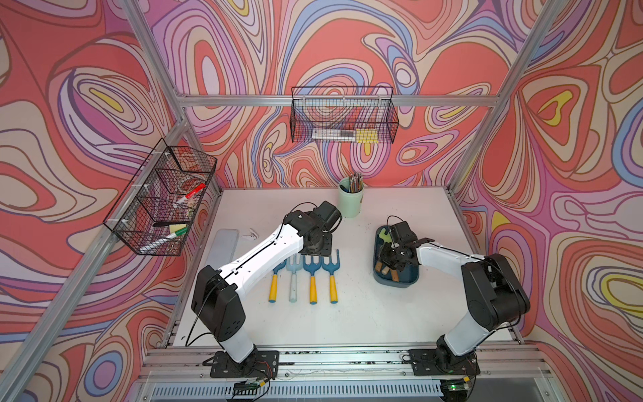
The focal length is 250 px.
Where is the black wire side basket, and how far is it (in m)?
(153, 216), 0.752 m
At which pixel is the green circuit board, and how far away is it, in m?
(249, 387), 0.715 m
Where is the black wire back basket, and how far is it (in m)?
(339, 115), 0.983 m
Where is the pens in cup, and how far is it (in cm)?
(355, 180), 101.1 cm
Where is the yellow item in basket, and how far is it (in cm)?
(371, 134), 92.9 cm
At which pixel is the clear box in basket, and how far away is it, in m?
(336, 135), 0.836 m
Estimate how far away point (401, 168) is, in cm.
118.3
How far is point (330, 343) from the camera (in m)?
0.805
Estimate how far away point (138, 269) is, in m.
0.751
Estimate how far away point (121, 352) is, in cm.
67.7
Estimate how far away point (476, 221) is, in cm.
108.3
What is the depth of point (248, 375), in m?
0.725
